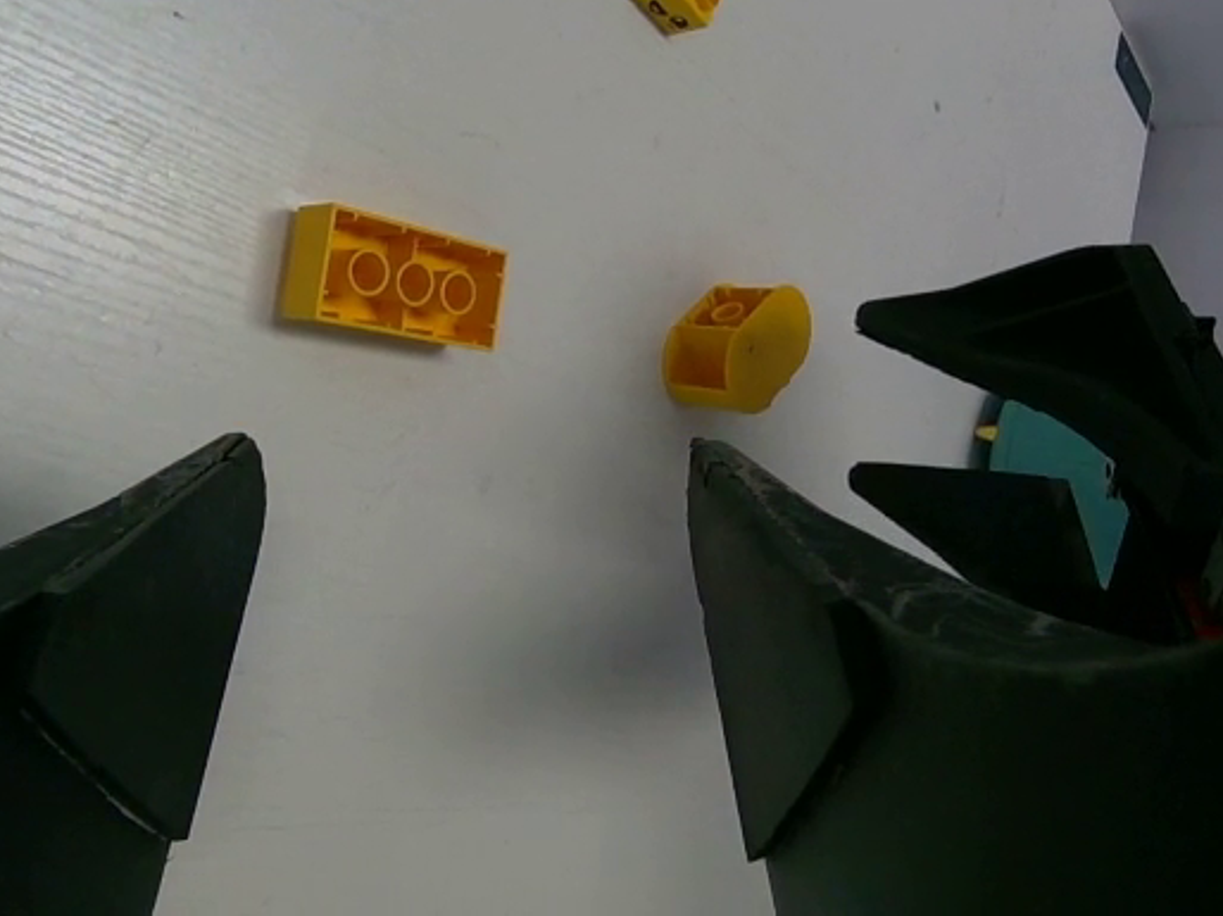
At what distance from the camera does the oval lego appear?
35.9 cm

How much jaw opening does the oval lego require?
6.3 cm

